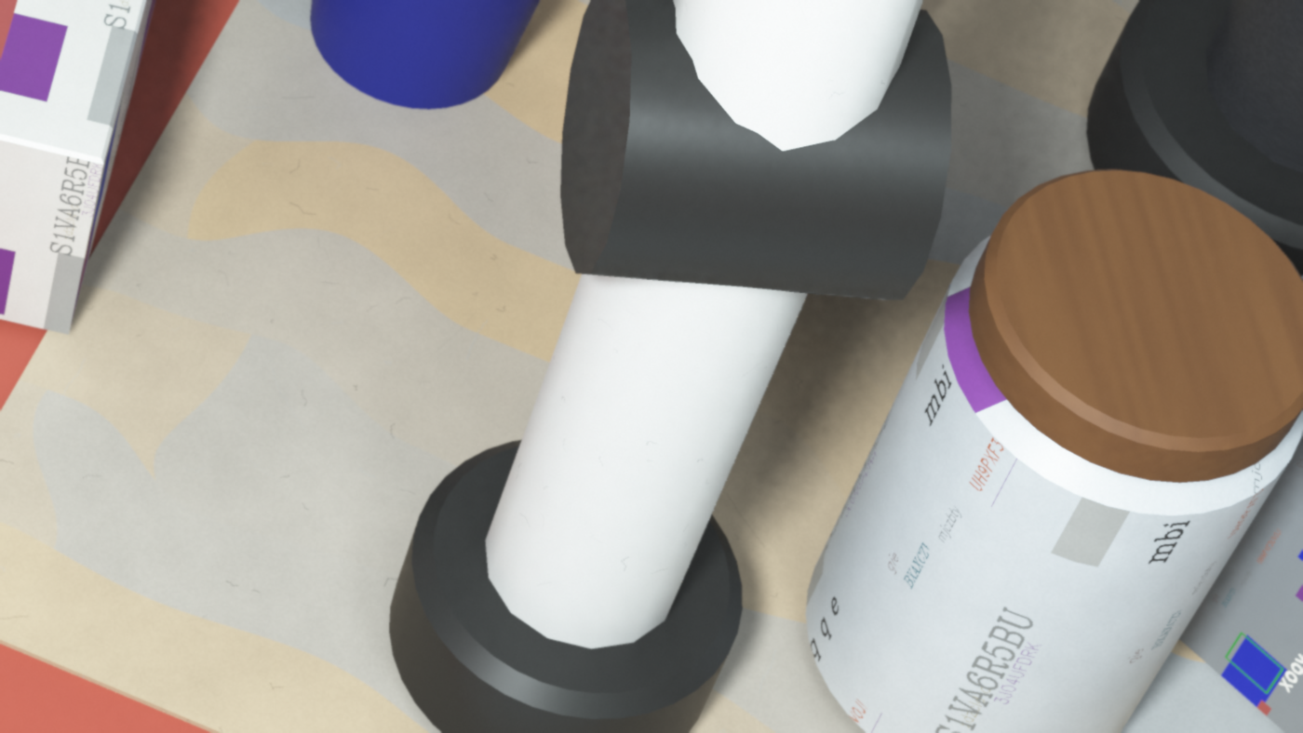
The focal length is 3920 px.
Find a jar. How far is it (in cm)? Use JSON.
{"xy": [1064, 464], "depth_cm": 80.3}
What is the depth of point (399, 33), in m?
0.95
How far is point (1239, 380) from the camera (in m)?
0.81
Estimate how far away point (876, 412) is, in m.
0.95
